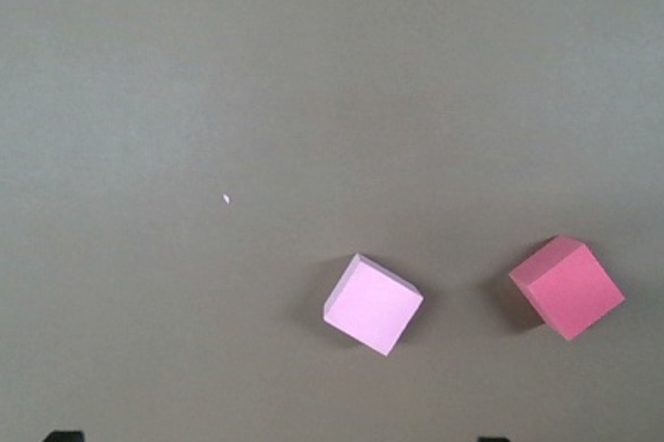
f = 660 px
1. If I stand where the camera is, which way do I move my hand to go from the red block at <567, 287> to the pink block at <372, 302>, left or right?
left
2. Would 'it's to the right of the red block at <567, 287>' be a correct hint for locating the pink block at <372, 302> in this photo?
no
